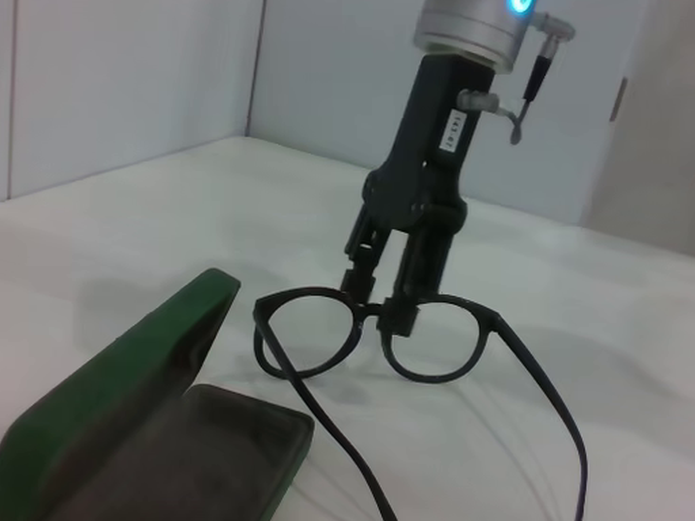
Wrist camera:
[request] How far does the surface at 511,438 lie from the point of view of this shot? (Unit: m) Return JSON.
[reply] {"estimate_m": 0.44}
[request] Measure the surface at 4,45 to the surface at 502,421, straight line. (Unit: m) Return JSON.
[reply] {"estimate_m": 0.40}
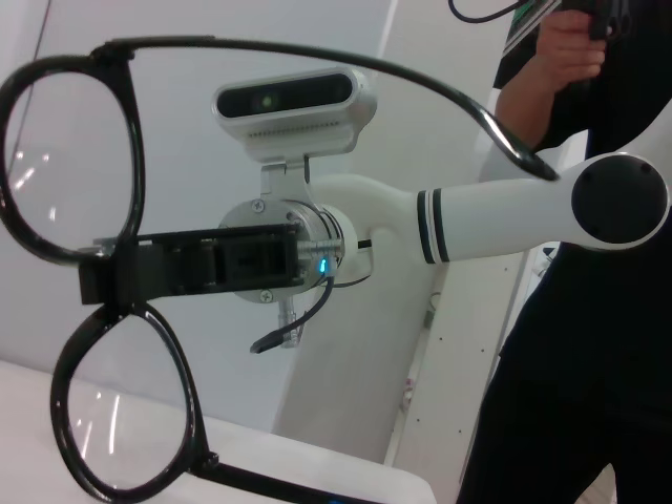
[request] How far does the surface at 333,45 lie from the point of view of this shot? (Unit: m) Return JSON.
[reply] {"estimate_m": 0.77}
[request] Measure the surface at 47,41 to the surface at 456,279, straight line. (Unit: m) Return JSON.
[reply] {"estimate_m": 1.37}
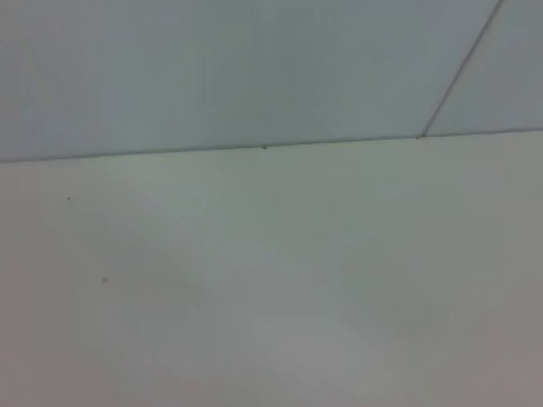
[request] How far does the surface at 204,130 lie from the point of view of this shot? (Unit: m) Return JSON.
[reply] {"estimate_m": 0.39}
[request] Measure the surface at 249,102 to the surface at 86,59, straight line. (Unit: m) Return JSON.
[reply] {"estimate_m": 0.10}
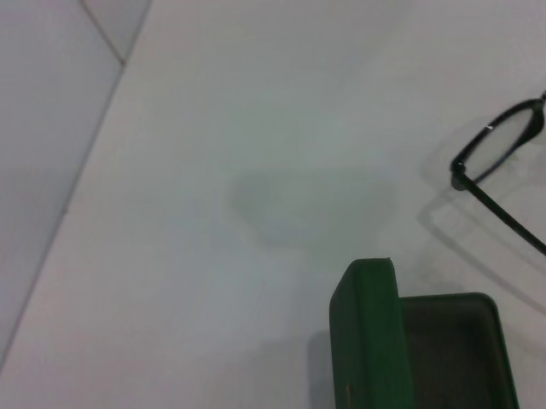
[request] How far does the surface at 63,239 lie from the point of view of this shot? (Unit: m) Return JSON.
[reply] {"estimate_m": 0.36}
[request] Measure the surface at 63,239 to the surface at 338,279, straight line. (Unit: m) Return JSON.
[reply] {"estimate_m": 0.19}
